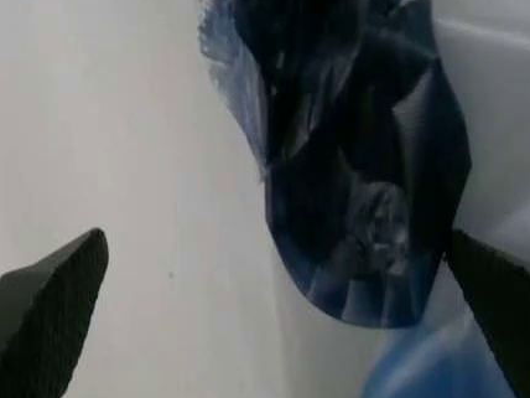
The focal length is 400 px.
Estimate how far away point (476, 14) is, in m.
0.105
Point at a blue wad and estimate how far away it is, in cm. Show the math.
Position in the image: (326, 67)
Edge pixels: (250, 145), (449, 89)
Apparent span = √((449 − 250)² + (145 − 89)²) = 207 px
Actual span ≈ 5.3 cm
Depth = focal length × actual span / apparent span = 400 × 5.3 / 207 = 10.2 cm
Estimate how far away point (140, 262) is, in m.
0.235
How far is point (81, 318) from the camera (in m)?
0.105
